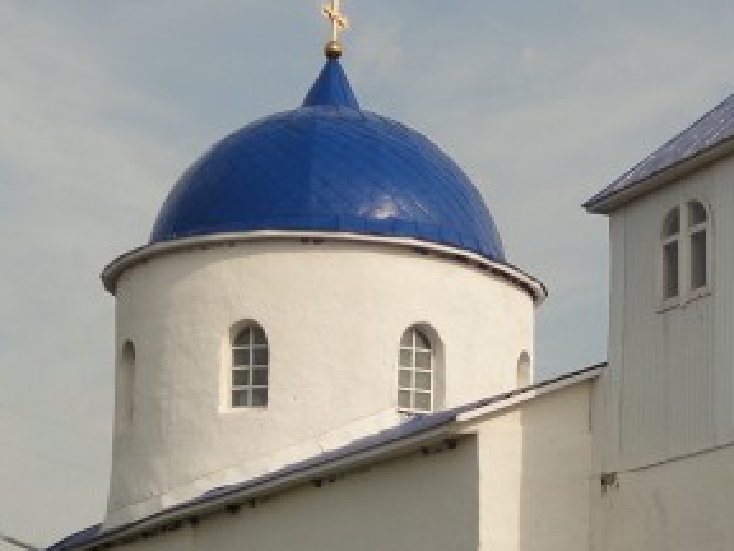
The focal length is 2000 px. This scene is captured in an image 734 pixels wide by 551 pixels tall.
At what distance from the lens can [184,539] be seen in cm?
2708

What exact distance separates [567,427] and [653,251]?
2031 millimetres

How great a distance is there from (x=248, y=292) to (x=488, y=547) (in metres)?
9.80

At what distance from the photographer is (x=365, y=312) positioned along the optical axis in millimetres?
28447

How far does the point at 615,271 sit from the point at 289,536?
569 cm

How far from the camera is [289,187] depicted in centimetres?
2916

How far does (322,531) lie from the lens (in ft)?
76.9

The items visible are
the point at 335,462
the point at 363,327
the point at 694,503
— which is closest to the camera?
the point at 694,503

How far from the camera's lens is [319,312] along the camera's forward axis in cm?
2848

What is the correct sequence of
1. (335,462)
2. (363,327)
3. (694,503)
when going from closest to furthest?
(694,503) → (335,462) → (363,327)

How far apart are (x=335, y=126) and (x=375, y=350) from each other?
381 cm

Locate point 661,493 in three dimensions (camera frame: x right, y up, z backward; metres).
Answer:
(2.91, -2.15, -19.61)

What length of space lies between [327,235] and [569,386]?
8372mm

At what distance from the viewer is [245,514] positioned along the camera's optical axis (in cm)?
2548

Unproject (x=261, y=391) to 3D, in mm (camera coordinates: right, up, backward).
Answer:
(-1500, -1660, -28840)

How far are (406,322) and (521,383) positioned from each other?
2.26 meters

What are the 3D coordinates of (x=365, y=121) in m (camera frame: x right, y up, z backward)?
(-0.01, 2.33, -30.67)

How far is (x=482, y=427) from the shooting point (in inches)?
791

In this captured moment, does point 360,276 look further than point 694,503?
Yes

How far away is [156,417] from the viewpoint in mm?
29485

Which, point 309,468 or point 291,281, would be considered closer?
point 309,468

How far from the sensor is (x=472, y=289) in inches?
1154

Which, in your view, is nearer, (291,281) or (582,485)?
(582,485)
